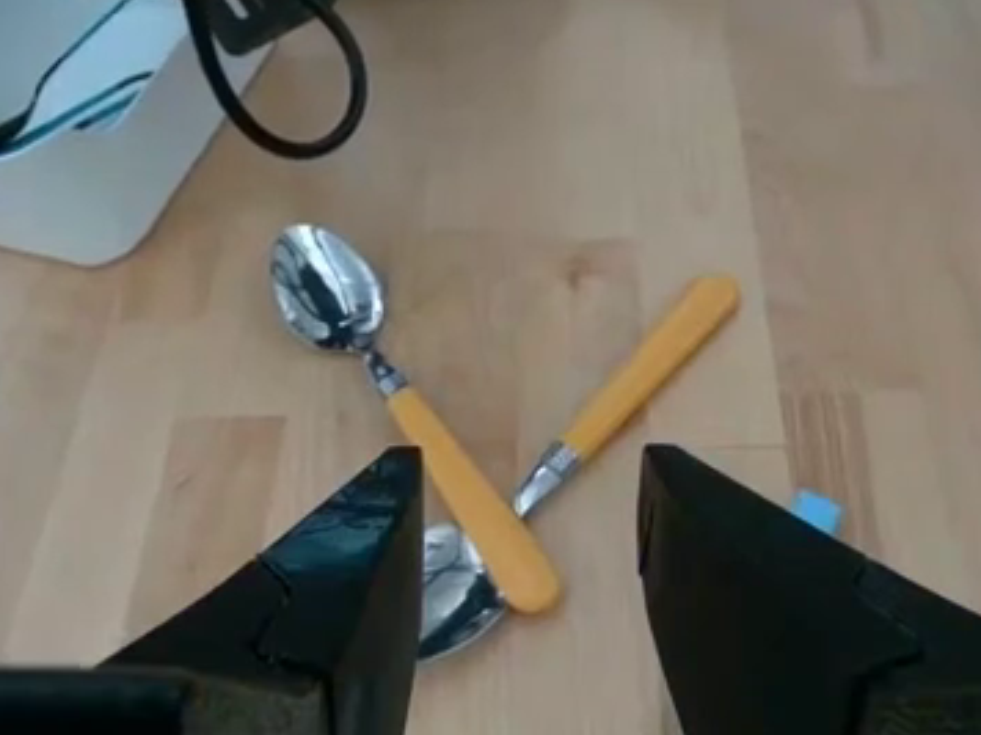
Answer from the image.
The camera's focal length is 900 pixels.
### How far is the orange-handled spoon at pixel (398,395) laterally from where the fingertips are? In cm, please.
The sideways correction needed to align the end effector with the orange-handled spoon at pixel (398,395) is 2.7 centimetres to the left.

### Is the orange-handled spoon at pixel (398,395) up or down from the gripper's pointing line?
To aim directly at the orange-handled spoon at pixel (398,395), the end effector must shift, in its own frame, down.

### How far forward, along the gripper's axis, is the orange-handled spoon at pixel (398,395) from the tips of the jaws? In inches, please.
Along the tool axis, the orange-handled spoon at pixel (398,395) sits beyond the tool tip by 8.4 inches.

